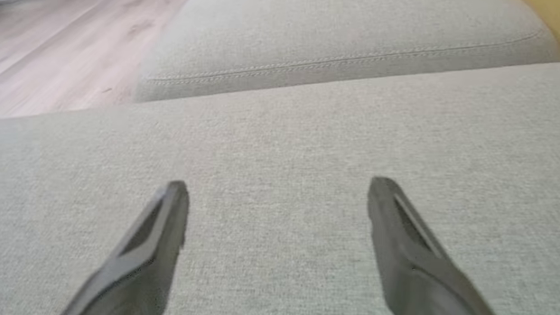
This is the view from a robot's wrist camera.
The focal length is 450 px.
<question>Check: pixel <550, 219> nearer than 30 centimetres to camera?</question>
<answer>yes</answer>
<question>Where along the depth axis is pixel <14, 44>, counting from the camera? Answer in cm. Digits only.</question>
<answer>204.6</answer>
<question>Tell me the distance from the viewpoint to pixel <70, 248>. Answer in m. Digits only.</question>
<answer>0.237</answer>
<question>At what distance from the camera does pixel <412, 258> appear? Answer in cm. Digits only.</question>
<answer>8.4</answer>
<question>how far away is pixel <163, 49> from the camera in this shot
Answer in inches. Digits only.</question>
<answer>24.4</answer>
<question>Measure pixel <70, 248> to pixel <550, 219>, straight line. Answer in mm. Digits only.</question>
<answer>244</answer>
